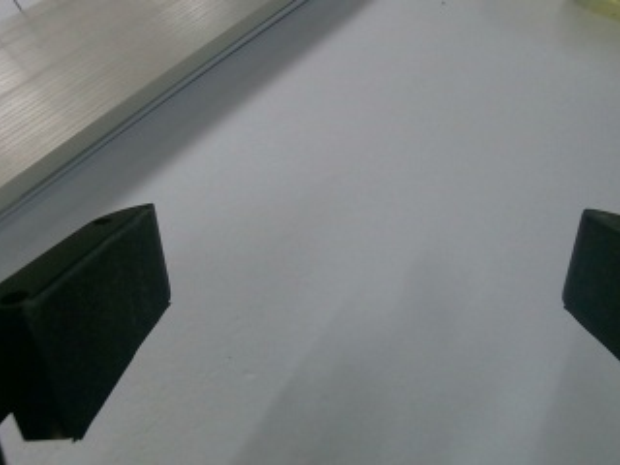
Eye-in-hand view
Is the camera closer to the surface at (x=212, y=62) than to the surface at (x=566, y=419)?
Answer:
No.
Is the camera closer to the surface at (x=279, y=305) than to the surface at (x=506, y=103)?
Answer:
Yes.
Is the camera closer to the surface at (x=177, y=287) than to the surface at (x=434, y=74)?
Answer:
Yes.
